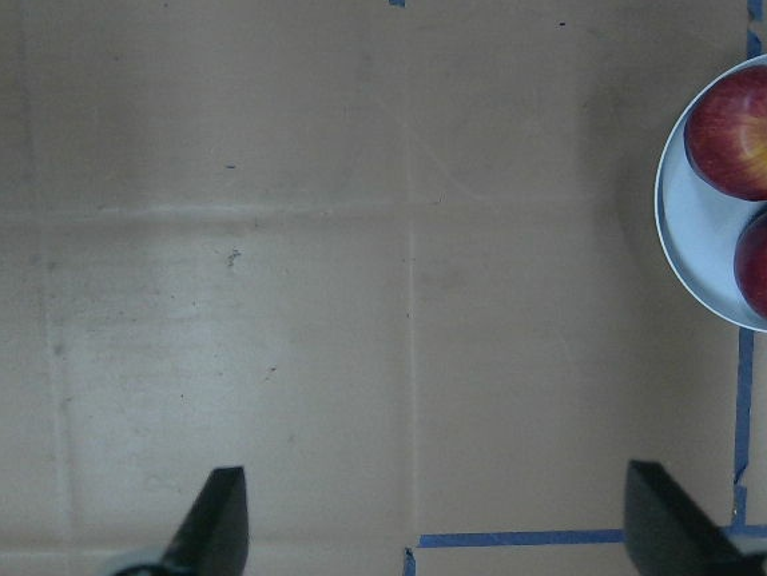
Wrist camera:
Query: how far left-right is the apple near column 747, row 134 relative to the hand
In centimetres, please.
Result: Right by 18.6 cm
Query: Does the plate near column 702, row 221 appear on the left or right relative to the tool tip?
Result: Right
Query: What is the depth value of the apple near column 747, row 134? In centimetres, please.
Result: Approx. 34.2 cm
